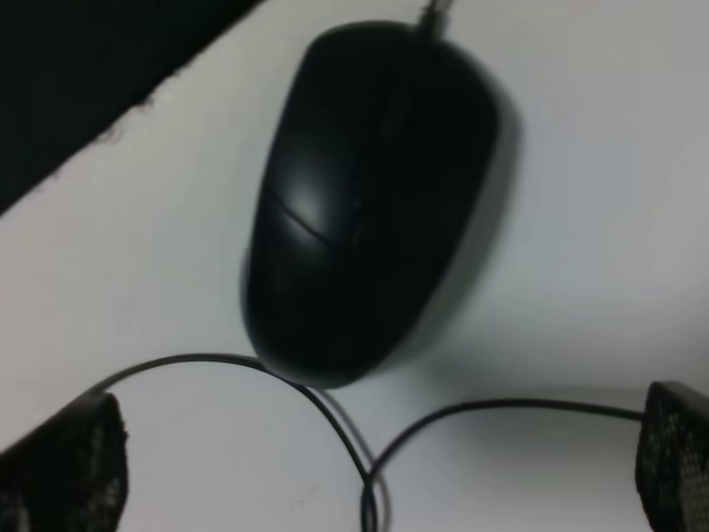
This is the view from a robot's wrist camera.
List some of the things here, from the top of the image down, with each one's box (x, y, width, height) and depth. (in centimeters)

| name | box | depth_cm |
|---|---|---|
| black fabric mat | [0, 0, 259, 214] | 20.4 |
| black computer mouse | [243, 22, 256, 366] | 17.6 |

